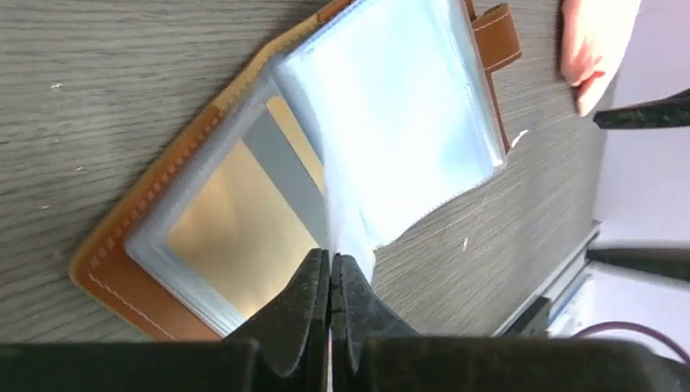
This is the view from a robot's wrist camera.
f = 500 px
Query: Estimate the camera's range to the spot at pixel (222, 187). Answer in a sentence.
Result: From the lens, the spot at pixel (222, 187) is about 0.142 metres away.
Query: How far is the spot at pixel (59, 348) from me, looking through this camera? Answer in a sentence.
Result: The spot at pixel (59, 348) lies at roughly 0.034 metres from the camera.
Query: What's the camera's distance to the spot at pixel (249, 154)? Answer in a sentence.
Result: The estimated depth of the spot at pixel (249, 154) from the camera is 0.147 metres.
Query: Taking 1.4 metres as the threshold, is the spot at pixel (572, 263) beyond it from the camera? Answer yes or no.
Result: no
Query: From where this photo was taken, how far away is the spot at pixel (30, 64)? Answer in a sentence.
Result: The z-distance from the camera to the spot at pixel (30, 64) is 0.103 metres.
